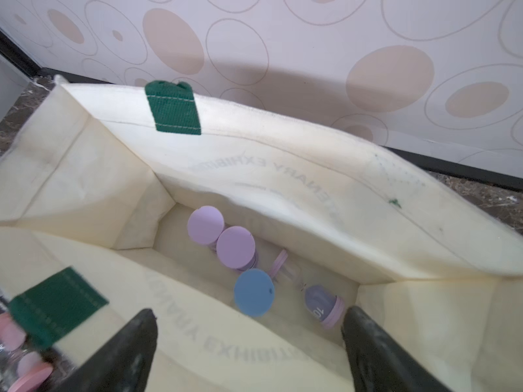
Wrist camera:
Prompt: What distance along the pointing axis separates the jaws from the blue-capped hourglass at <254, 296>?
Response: 9.8 cm

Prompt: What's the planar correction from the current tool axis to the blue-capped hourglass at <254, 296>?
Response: right: 0.4 cm and down: 10.2 cm

